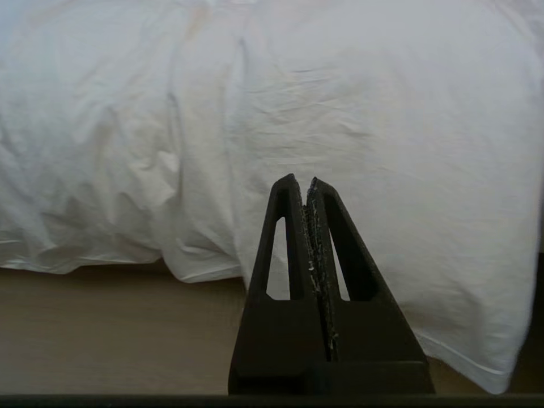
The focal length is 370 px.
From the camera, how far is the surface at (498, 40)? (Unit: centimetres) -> 42
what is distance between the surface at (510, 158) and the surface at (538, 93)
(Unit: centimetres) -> 8
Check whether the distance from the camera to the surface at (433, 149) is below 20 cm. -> No
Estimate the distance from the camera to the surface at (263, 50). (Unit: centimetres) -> 50
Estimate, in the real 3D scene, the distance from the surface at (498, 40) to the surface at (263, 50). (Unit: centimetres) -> 29
